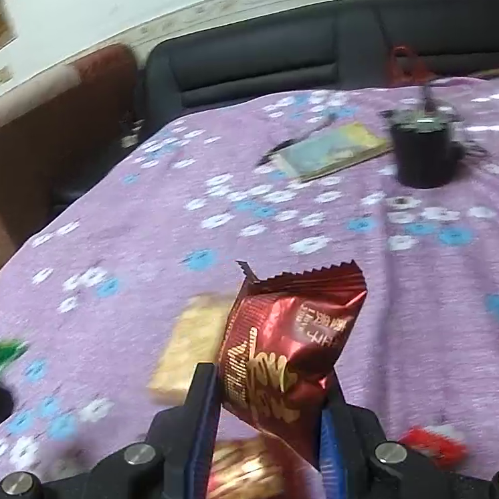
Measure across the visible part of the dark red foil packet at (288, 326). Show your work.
Real span: about 4.6 cm
Endpoints: (258, 428), (305, 271)
Span in pixels = sqrt((305 - 258)^2 + (428 - 271)^2) = 164 px
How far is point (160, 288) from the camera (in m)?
0.314
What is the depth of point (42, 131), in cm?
125.3
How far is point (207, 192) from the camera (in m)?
0.431
